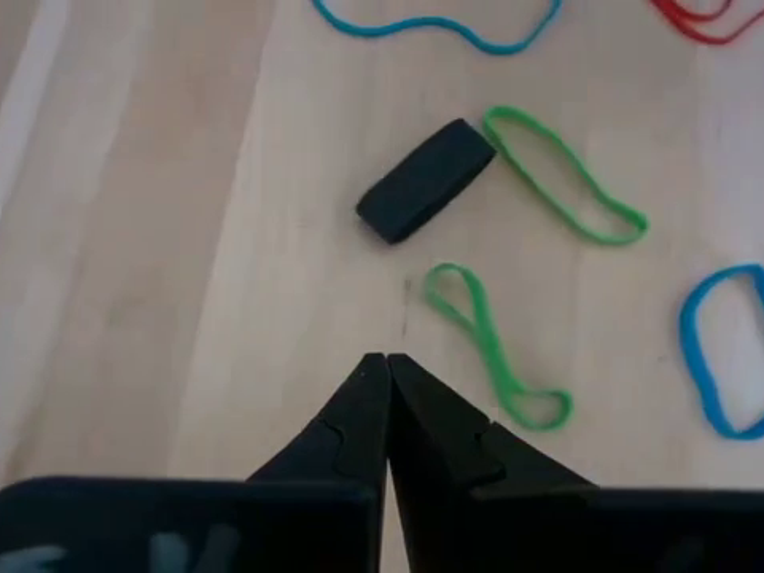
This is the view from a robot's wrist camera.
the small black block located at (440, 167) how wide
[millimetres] 23 millimetres
